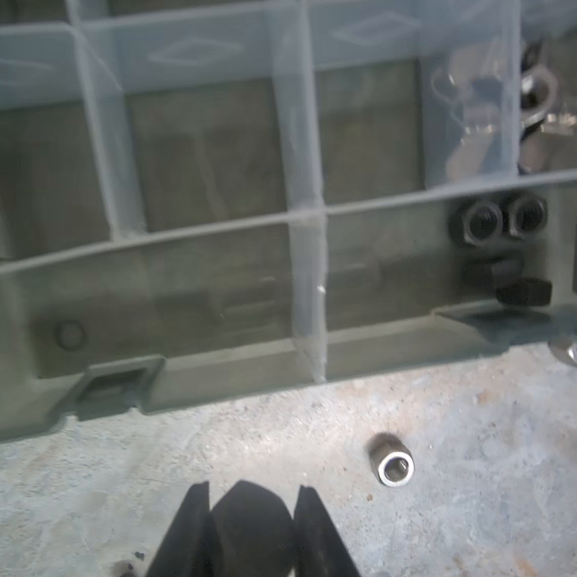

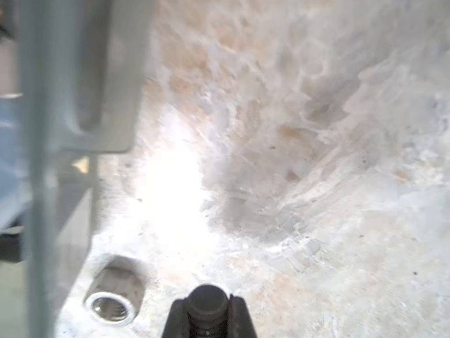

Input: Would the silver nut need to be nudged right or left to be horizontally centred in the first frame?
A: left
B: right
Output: A
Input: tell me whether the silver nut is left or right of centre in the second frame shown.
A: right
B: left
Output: B
